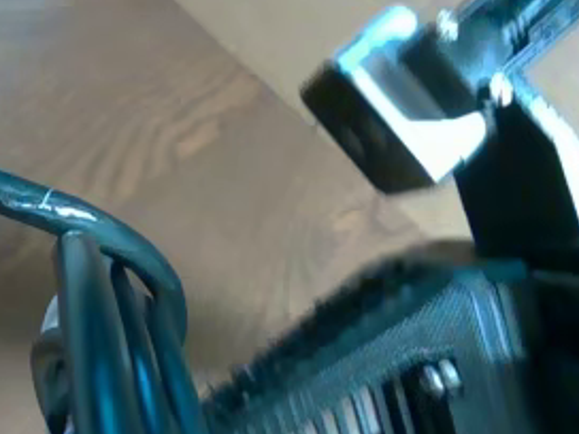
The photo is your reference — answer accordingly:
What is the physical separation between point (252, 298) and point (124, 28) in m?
0.38

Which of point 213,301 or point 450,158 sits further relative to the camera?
point 213,301

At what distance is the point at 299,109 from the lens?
3.087 ft

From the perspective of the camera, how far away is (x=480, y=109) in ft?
0.56

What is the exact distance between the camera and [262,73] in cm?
93.7

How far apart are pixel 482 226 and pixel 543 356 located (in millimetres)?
42

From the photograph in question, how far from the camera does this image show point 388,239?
0.87 meters

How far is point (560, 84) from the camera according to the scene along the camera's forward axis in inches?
33.00

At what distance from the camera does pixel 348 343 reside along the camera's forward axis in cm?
15.4

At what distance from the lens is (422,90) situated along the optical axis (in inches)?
6.73

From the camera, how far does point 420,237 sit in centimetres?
93.1

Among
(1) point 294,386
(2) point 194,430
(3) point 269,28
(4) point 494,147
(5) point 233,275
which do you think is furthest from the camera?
(3) point 269,28

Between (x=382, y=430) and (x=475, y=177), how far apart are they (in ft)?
0.23

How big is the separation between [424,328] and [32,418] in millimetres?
330

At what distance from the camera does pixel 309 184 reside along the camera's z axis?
2.741ft

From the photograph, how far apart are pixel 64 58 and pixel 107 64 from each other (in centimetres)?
5.5

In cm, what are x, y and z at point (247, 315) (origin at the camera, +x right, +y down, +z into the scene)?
(-3.8, 8.7, 60.5)

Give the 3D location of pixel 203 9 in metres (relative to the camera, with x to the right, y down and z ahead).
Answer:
(-0.119, -0.277, 0.932)

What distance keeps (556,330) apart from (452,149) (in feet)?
0.15

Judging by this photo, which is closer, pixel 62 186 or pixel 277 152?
pixel 62 186

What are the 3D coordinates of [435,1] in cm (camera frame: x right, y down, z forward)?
(16.3, -24.8, 84.3)

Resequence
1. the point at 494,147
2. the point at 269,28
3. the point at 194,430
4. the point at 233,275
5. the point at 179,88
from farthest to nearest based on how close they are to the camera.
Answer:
the point at 269,28 → the point at 179,88 → the point at 233,275 → the point at 494,147 → the point at 194,430

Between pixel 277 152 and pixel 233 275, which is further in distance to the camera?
pixel 277 152
